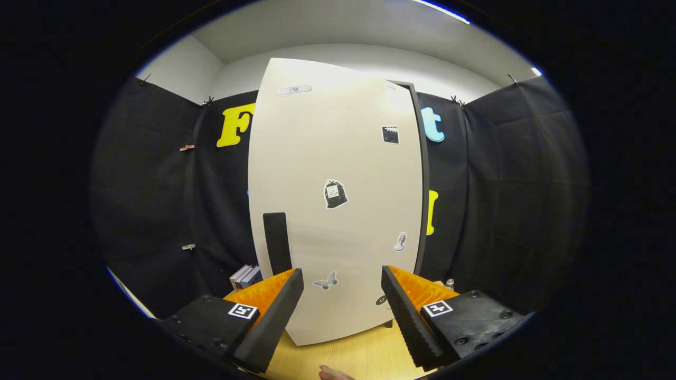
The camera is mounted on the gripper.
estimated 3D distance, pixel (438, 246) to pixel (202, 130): 67 inches.
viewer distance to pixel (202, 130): 29 inches.
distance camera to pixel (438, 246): 36 inches.
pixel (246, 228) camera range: 31 inches.
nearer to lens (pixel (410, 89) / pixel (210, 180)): Pixel (410, 89).
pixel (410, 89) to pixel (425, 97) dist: 30 inches.
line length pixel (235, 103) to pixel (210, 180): 21 inches.
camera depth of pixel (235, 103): 29 inches.
